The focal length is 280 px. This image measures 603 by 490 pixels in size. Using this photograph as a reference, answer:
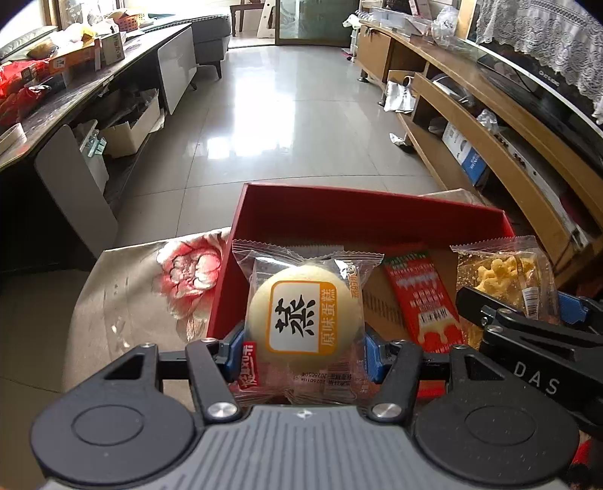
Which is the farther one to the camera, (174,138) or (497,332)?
(174,138)

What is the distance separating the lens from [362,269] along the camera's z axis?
0.142 metres

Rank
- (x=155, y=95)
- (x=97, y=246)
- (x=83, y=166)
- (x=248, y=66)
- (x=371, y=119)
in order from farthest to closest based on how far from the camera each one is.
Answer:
1. (x=248, y=66)
2. (x=371, y=119)
3. (x=155, y=95)
4. (x=97, y=246)
5. (x=83, y=166)

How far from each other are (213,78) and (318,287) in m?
1.633

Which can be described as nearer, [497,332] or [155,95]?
[497,332]

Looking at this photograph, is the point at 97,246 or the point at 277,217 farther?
the point at 97,246

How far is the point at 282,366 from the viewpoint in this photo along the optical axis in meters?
0.115

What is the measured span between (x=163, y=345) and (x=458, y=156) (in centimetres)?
80.7

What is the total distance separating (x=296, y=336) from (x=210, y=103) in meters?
1.268

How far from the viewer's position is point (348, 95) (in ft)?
3.819

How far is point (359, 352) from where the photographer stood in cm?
12.2

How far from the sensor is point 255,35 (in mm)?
2082

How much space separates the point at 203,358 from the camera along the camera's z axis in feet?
0.285

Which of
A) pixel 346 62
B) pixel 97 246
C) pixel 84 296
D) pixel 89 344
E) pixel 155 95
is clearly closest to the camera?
pixel 89 344

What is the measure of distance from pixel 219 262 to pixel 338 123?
0.903m

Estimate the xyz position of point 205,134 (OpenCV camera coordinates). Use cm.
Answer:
(-35.9, -46.5, 89.4)

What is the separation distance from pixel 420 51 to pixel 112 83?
805mm

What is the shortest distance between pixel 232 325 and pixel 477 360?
16.3 centimetres

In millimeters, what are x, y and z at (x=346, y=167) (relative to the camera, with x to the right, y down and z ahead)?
(126, -288, 806)

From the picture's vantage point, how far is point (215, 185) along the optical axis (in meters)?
0.736

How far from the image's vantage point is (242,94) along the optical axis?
1117 mm

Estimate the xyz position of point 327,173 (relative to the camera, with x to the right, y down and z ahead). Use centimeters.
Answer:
(6.6, -25.8, 78.5)

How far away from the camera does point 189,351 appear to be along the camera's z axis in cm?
9.1
